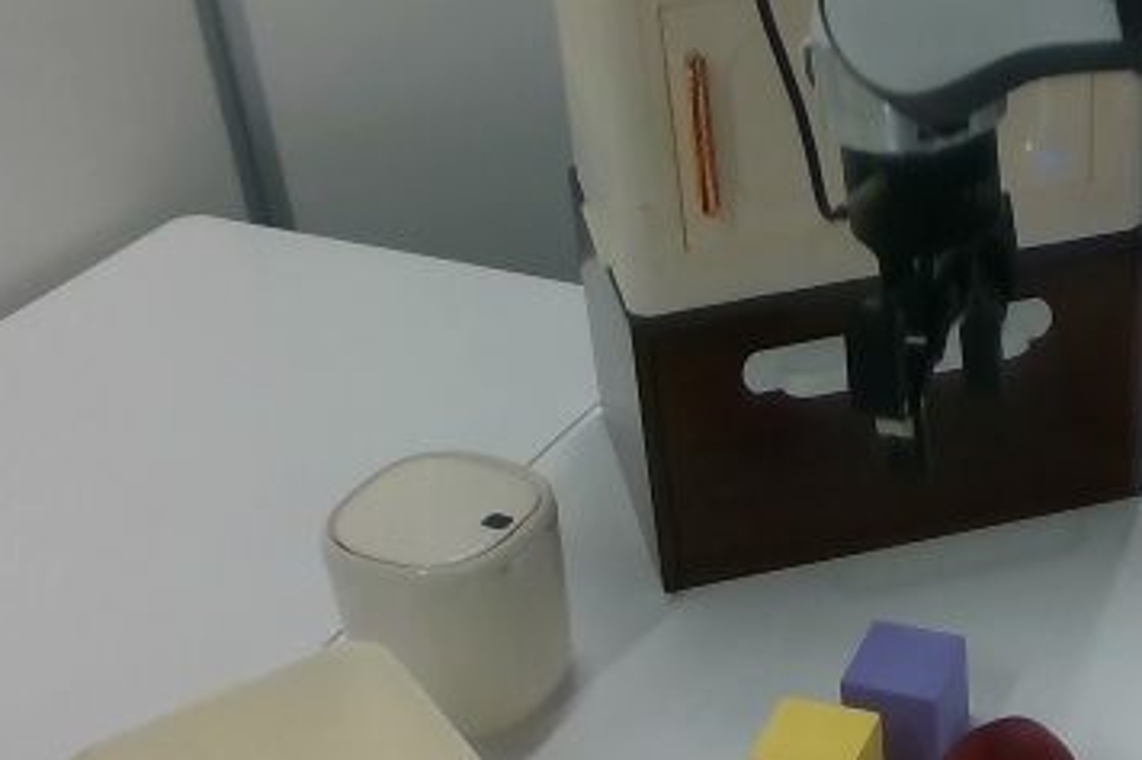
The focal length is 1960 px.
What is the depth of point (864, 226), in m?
0.94
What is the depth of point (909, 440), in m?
0.96
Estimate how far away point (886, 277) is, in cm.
94.0
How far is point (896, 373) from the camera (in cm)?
92.5
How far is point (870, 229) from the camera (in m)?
0.93
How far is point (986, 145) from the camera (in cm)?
91.4
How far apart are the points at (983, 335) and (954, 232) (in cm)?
11.8
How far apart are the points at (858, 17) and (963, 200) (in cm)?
18.0
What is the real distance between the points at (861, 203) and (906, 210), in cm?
2.5
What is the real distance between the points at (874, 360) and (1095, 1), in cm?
26.0
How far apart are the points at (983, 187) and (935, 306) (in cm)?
6.4
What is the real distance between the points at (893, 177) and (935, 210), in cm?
2.5
